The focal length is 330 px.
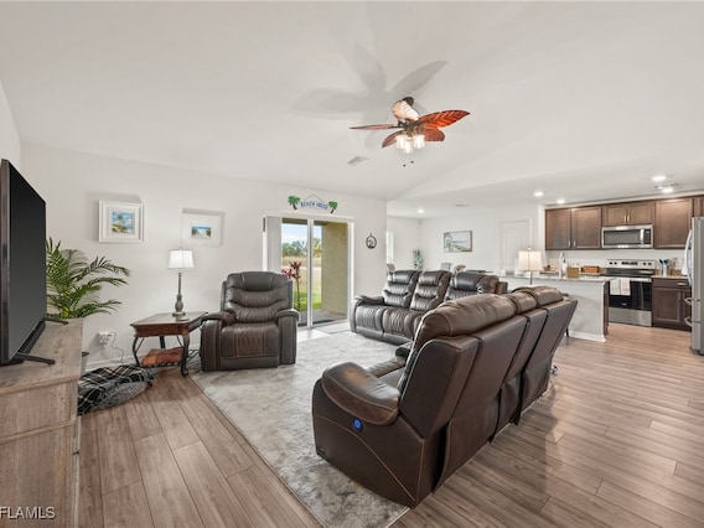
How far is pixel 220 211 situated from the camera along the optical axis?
4.81 meters

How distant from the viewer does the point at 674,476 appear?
1.83 m

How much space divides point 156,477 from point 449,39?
12.2ft

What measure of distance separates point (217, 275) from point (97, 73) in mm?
2675

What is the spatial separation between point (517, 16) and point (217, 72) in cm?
245

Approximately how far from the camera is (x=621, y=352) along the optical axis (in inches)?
162

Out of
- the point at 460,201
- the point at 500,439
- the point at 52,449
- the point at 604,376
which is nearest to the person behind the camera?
the point at 52,449

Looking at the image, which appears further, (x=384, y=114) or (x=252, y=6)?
(x=384, y=114)

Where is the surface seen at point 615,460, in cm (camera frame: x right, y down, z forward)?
(164, 122, 199)

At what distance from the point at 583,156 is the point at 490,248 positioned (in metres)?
4.41

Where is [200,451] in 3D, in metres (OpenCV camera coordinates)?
(-0.97, 1.21, 2.19)

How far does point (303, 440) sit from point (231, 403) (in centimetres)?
90

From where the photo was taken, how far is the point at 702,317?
3.98m

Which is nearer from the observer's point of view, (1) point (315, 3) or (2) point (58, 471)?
(2) point (58, 471)

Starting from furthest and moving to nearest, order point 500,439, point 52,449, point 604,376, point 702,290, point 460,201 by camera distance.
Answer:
point 460,201
point 702,290
point 604,376
point 500,439
point 52,449

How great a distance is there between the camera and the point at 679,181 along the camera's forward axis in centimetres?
474

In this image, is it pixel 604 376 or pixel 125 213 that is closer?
pixel 604 376

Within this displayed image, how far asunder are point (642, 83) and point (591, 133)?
761 mm

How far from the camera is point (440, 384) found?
141 centimetres

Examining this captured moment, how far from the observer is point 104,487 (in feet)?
6.17

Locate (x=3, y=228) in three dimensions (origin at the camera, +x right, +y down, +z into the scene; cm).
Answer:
(-134, -14, 134)

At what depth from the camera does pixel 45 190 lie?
12.1 feet

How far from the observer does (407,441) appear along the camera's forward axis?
155cm
